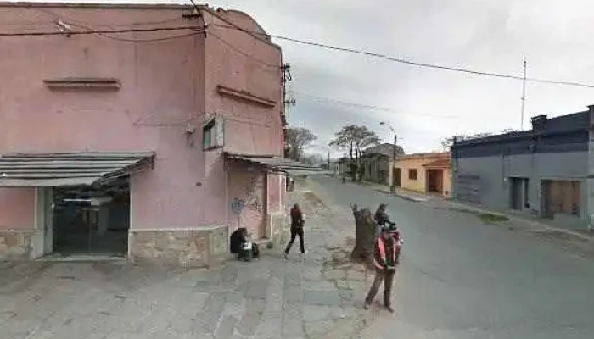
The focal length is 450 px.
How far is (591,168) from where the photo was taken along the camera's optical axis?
2109 cm

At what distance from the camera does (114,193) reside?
11.8m

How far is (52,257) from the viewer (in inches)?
451

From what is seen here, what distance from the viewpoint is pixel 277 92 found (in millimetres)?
14672

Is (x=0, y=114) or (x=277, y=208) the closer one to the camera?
(x=0, y=114)

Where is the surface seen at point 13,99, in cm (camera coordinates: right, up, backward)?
(-703, 173, -1127)

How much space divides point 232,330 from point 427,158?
144ft

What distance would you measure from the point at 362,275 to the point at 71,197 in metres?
7.93

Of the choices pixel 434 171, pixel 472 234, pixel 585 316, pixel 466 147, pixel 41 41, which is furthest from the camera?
pixel 434 171

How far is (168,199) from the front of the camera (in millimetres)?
11320

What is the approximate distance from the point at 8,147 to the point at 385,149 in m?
65.2

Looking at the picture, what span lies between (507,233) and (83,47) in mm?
18064

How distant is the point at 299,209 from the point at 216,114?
4.25 meters

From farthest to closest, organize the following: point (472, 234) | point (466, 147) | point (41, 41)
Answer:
1. point (466, 147)
2. point (472, 234)
3. point (41, 41)

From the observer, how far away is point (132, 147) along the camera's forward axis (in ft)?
37.2

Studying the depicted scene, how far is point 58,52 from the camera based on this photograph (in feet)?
36.9

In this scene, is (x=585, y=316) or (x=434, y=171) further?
(x=434, y=171)

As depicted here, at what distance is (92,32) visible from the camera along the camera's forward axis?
37.0 feet

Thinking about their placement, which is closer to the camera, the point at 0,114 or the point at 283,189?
the point at 0,114

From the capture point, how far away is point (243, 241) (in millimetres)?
11961

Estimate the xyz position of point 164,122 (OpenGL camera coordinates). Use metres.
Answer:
(-3.32, 1.18, -11.37)

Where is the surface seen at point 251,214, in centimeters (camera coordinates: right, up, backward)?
(-133, -133, -1338)

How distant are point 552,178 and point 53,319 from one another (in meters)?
24.7
